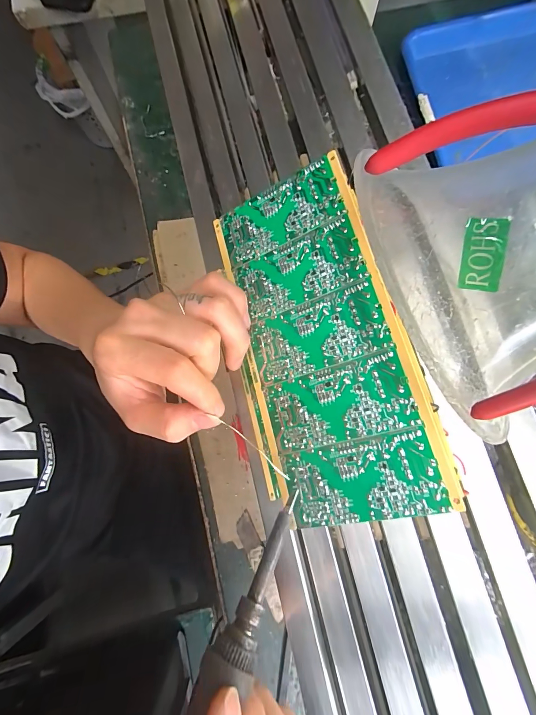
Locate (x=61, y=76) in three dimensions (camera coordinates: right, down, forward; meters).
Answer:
(-0.720, -0.977, 1.068)

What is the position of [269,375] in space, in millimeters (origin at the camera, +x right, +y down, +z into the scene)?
(1, 12, 201)

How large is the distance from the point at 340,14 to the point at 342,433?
0.429 meters

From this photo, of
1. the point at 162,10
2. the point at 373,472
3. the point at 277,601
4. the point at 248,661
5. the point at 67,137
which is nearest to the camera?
the point at 248,661

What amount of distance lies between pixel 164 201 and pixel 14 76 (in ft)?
5.851

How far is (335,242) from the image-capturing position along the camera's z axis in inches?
7.46

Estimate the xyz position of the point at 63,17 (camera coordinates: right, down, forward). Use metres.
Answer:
(-0.322, -0.536, 0.484)

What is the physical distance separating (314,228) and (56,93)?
4.704ft

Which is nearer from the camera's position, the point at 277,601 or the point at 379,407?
the point at 379,407

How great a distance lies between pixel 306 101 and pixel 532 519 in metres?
0.436

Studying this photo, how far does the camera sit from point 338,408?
0.180m

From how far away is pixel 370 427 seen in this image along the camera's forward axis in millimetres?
171

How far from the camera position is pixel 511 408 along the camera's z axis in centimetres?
12.3

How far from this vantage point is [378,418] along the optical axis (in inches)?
6.70

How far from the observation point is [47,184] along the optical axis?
1383 millimetres

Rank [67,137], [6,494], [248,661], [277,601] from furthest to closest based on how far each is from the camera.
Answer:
[67,137], [277,601], [6,494], [248,661]

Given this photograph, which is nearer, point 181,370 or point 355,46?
point 181,370

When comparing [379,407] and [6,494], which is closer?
[379,407]

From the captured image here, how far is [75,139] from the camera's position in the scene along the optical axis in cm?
129.5

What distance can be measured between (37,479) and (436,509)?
32.0 cm

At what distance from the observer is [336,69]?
0.318 m

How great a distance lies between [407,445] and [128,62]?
0.625 meters

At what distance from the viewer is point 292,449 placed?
7.47 inches
